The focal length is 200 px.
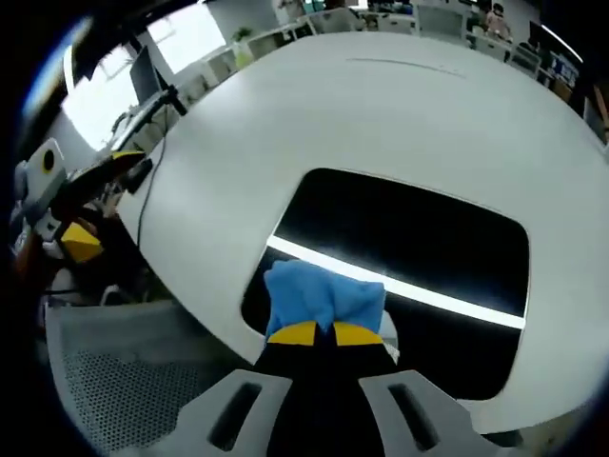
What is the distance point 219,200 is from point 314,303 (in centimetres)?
17.3

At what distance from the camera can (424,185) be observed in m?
0.162

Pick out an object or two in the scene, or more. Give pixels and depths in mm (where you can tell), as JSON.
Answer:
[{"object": "blue cleaning cloth", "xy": [324, 294], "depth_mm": 115}, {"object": "grey mesh chair", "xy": [125, 380]}, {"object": "dark rectangular mirror", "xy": [420, 238]}]

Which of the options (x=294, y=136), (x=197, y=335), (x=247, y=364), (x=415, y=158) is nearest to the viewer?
(x=247, y=364)

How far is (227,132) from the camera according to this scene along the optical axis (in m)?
0.291

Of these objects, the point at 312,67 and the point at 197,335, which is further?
the point at 312,67

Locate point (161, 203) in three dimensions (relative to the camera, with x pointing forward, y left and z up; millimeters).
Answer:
(262, 256, 50)

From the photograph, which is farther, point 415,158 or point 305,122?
point 305,122

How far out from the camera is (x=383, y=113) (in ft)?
0.721

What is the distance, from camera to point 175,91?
538 millimetres

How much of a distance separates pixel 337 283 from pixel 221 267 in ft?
0.387

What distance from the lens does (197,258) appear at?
0.620 ft

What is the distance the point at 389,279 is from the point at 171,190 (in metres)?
0.335

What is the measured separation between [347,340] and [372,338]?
13mm

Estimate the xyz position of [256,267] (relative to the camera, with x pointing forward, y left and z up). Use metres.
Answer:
(0.163, 0.049, -0.028)

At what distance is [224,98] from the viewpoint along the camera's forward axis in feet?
1.341

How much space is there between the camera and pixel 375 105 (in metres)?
0.233

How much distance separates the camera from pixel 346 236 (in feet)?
0.507
